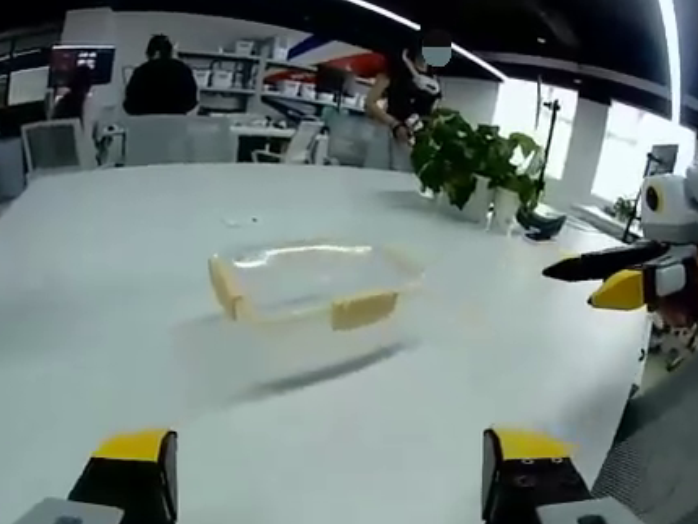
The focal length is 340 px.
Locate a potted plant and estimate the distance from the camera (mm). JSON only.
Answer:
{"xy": [478, 159], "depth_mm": 778}

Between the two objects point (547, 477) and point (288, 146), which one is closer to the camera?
point (547, 477)

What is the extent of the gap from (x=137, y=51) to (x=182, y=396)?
5742 millimetres

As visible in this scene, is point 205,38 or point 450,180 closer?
point 450,180

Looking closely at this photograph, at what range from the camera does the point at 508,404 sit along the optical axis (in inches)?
10.31

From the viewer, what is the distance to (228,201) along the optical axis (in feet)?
2.177

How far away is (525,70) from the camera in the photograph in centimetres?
484.1

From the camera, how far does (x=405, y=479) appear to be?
0.185 meters

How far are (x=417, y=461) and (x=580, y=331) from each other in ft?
1.187

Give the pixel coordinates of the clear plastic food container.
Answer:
(314, 286)

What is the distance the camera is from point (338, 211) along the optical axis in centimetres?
72.2

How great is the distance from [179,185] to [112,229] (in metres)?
0.317

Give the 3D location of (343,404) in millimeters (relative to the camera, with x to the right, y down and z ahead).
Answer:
(-4, 106, 240)

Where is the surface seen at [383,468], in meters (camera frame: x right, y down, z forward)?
(0.023, 0.132, 0.192)

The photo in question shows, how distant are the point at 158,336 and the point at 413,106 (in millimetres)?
1748

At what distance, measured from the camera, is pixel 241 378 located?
0.798ft

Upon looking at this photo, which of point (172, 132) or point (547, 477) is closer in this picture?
point (547, 477)

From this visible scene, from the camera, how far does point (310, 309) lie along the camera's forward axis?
0.228 m

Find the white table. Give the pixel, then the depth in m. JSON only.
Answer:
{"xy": [130, 349], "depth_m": 0.239}

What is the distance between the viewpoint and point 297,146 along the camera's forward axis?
3051mm
